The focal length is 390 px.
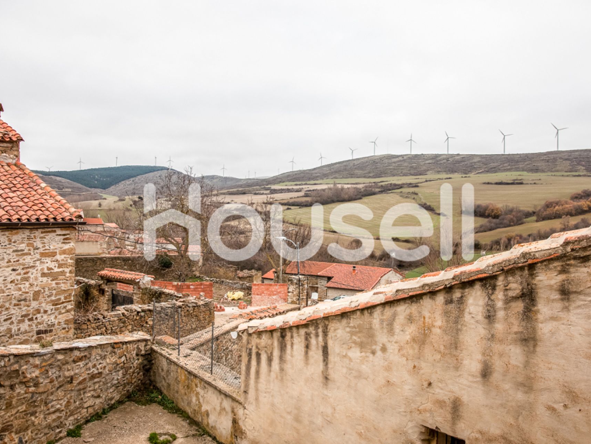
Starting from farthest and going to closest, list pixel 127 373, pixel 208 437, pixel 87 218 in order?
pixel 87 218, pixel 127 373, pixel 208 437

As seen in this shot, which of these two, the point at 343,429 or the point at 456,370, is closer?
the point at 456,370

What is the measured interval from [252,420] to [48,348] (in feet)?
12.9

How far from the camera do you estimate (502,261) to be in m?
3.64

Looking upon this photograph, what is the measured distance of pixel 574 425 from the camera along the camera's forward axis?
3.37 metres

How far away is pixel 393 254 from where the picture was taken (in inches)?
1778

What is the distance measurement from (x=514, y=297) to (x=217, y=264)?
101ft

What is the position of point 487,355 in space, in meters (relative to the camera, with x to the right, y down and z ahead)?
(1.91, 1.32, 3.81)

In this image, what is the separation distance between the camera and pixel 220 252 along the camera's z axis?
3242cm

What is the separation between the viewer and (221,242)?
33.1 metres

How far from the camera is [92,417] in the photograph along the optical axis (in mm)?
7828

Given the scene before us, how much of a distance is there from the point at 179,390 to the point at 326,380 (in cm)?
438

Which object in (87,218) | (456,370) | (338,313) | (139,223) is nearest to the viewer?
(456,370)

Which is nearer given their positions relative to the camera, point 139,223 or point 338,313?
point 338,313

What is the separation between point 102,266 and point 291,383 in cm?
2182

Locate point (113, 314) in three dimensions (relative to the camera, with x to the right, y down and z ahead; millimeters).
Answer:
(-5421, 2760, 11840)

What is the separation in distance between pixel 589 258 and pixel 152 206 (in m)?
27.8

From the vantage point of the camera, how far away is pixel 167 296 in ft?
48.9

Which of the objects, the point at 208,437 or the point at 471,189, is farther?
the point at 471,189

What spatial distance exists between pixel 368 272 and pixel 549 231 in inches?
825

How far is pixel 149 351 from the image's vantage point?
927cm

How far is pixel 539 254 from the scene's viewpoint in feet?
11.4

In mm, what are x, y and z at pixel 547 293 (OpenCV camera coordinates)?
(2292, 644, 3465)
